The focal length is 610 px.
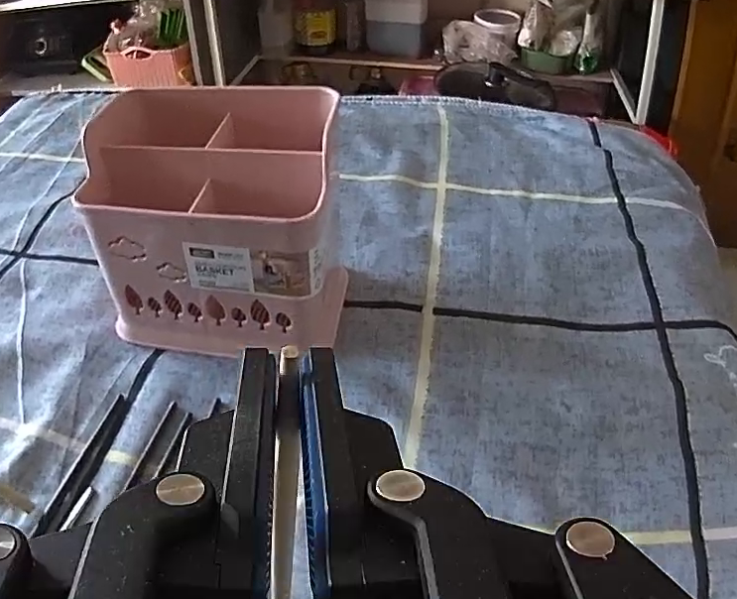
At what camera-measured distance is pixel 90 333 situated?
15.31 inches

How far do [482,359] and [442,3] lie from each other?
1.439 metres

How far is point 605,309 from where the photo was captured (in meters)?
0.409

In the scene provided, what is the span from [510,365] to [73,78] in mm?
1505

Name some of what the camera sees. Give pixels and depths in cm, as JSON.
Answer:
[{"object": "cloth", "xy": [107, 457], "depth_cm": 32.0}]

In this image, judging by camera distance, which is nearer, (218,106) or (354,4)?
(218,106)

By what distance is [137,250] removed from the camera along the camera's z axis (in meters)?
0.336

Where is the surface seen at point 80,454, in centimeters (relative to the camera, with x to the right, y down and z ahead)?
(-16.1, 9.4, 31.6)

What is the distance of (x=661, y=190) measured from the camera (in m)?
0.516

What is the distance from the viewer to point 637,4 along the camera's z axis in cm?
134.5

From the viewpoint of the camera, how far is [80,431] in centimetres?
33.2

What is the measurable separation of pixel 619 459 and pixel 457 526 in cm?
28.1

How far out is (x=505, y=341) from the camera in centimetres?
39.0

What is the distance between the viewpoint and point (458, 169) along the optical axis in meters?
0.543

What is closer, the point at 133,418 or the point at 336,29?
the point at 133,418

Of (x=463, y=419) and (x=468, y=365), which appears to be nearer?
(x=463, y=419)

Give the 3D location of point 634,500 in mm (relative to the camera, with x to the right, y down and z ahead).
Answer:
(146, 111, 298)

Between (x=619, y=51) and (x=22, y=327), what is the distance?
1.578m
